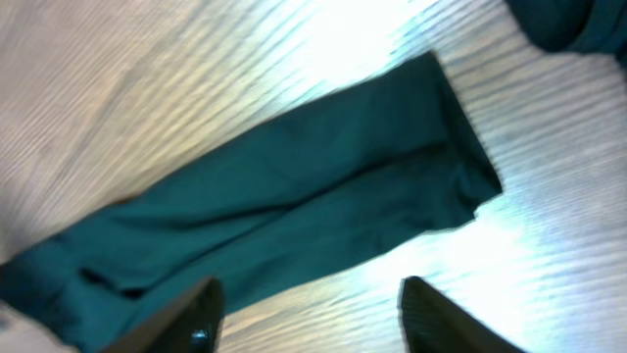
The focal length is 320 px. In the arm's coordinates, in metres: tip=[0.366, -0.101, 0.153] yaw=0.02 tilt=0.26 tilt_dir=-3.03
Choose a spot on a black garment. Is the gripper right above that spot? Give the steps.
Black garment: pixel (362, 172)
Where the gripper would land: (368, 129)
Gap right in the image: about -0.002 m
Gap up in the image: about -0.034 m
Image right, in the arm's axes = (cos(yaw), sin(yaw)) = (cos(0.02), sin(0.02)) = (1.000, 0.020)
Image up, in the arm's axes = (-sin(yaw), cos(yaw)) = (-0.020, 1.000)
Move = gap right * image right + gap up * image up = -0.002 * (1.000, 0.020) + (-0.034) * (-0.020, 1.000) = (-0.001, -0.034) m
New position = tip + move = (0.366, -0.101) + (-0.001, -0.034) = (0.365, -0.135) m
Length of the move = sqrt((-0.001)^2 + (-0.034)^2) = 0.034 m
Lined up (within 0.02 m)? 0.034 >= 0.02, so no
